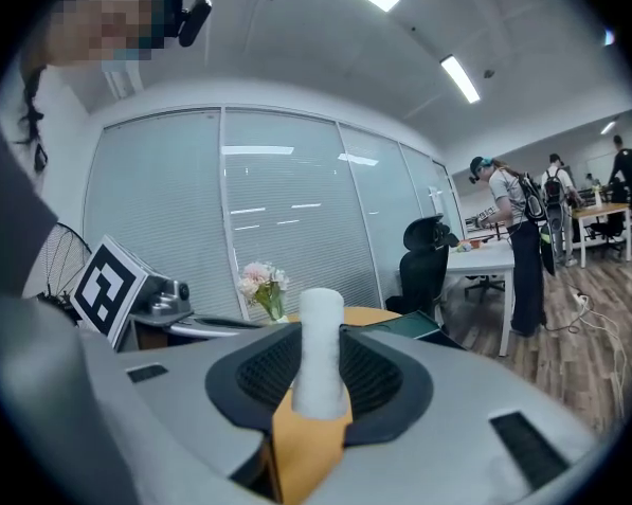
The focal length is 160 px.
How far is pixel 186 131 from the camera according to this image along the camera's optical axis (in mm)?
821

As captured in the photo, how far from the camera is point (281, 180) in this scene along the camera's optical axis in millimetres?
1120

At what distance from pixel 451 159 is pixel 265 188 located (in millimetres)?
4219

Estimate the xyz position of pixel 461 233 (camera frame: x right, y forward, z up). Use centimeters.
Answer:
(322.5, 278.7, 39.4)

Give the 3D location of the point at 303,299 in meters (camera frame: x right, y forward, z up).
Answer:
(-0.010, 0.120, -0.036)

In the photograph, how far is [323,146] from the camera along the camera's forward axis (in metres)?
1.32

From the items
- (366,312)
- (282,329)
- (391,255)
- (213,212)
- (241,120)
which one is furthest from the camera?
(391,255)

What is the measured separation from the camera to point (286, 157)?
1154 mm

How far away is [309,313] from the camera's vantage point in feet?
0.37

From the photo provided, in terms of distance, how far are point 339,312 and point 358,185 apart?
1.55 meters

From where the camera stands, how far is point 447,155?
2.70 meters

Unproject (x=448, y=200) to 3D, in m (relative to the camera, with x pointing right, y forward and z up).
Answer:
(2.714, 2.599, 1.043)

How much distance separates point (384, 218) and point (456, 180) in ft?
10.94

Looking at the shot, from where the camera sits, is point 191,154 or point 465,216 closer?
point 191,154

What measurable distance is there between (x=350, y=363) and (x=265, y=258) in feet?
3.32

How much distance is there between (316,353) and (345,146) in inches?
71.05

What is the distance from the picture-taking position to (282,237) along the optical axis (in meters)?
1.10

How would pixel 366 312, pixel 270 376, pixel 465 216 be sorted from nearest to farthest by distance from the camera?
1. pixel 270 376
2. pixel 366 312
3. pixel 465 216

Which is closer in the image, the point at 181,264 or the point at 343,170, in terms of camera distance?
the point at 181,264

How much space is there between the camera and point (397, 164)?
6.022 ft

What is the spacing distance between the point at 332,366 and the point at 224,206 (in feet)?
3.62

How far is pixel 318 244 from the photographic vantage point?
3.975ft

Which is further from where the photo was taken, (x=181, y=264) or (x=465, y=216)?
(x=465, y=216)
